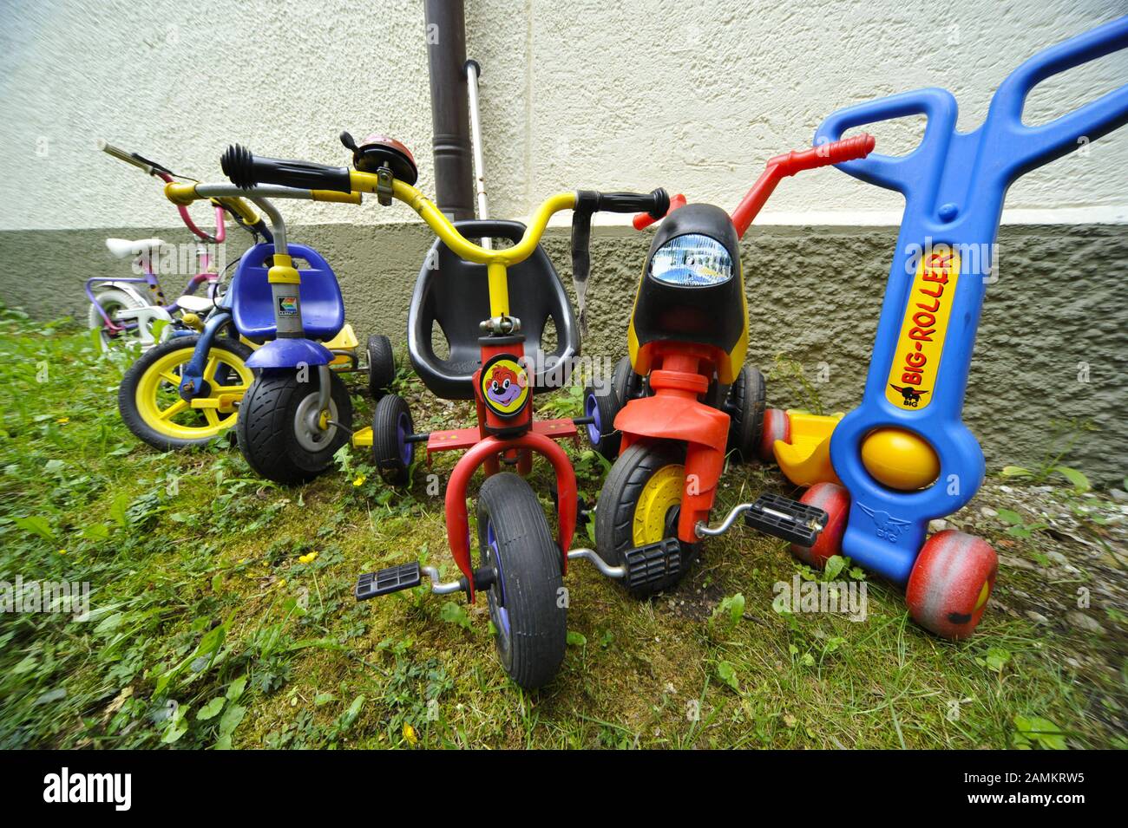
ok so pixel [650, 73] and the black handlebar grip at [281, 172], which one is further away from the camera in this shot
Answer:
pixel [650, 73]
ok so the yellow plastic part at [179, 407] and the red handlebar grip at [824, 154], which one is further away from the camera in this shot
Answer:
the yellow plastic part
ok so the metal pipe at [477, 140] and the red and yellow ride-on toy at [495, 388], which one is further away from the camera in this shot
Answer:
the metal pipe
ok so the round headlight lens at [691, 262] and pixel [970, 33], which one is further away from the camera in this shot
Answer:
pixel [970, 33]
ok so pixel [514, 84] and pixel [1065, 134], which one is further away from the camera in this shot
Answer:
pixel [514, 84]
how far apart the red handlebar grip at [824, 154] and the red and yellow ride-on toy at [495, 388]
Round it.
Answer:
16 inches
